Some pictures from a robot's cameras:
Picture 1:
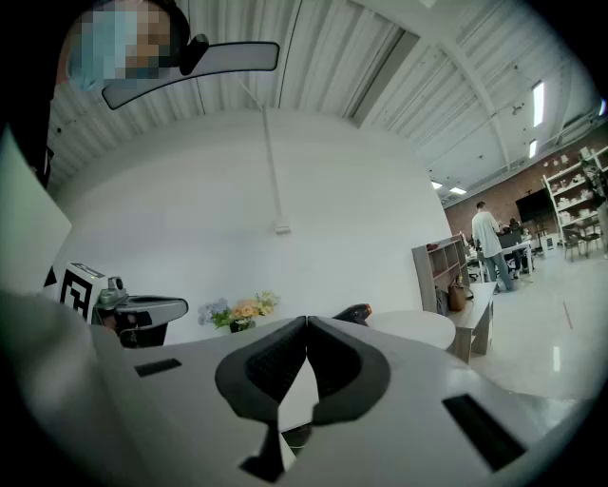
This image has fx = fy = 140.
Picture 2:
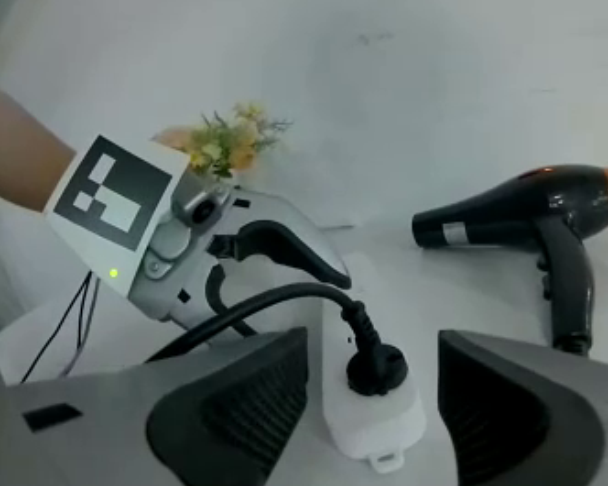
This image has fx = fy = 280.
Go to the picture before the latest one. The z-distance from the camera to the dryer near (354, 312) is 622 mm.
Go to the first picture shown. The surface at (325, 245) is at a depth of 894 mm.
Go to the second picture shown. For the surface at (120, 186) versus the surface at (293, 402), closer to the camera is the surface at (293, 402).
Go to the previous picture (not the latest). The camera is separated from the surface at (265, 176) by 901 mm.
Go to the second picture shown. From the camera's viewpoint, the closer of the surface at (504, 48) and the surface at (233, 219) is the surface at (233, 219).
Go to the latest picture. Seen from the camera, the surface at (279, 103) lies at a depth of 473 mm.
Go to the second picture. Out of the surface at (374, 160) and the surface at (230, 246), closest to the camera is the surface at (230, 246).
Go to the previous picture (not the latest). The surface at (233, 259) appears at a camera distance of 726 mm.
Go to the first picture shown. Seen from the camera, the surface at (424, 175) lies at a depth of 1591 mm.
